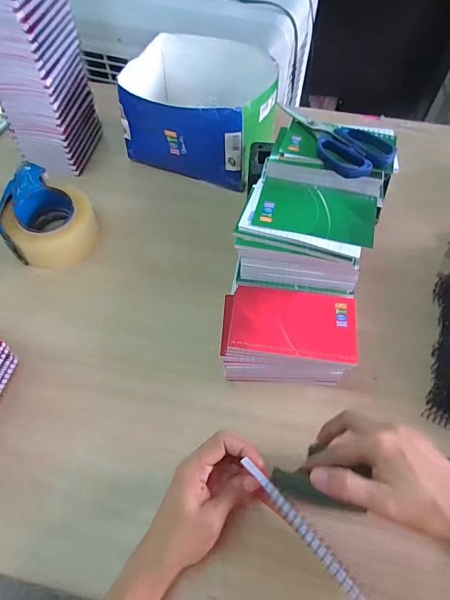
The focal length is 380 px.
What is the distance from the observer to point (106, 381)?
1.409ft

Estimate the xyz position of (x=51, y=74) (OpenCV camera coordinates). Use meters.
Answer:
(-0.252, -0.327, 0.556)

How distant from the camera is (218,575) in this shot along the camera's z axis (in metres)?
0.351

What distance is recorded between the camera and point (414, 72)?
2179mm

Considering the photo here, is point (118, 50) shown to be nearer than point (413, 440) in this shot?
No

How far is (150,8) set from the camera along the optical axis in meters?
0.794

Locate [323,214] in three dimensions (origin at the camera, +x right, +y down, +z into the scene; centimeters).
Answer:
(10.9, -9.4, 42.4)

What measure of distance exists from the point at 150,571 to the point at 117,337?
244 millimetres

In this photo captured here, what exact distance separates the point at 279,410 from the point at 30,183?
481 mm

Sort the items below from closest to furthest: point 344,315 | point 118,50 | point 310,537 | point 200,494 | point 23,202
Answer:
1. point 310,537
2. point 200,494
3. point 344,315
4. point 23,202
5. point 118,50

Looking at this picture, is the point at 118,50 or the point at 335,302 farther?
the point at 118,50

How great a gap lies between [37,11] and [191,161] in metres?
0.275

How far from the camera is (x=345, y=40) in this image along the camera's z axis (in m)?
2.296

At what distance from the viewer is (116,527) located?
0.377 meters

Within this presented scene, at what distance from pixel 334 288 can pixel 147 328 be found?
0.233 m

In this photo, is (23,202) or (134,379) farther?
(23,202)

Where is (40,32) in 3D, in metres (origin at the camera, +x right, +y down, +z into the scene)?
(-0.249, -0.362, 0.519)

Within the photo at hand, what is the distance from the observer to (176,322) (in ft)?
1.625

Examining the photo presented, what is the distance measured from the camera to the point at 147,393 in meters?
0.437

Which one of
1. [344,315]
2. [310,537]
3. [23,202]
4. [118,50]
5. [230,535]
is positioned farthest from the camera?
[118,50]

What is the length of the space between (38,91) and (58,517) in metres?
0.558

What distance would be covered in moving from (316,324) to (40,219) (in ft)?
1.471

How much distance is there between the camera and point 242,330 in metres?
0.395
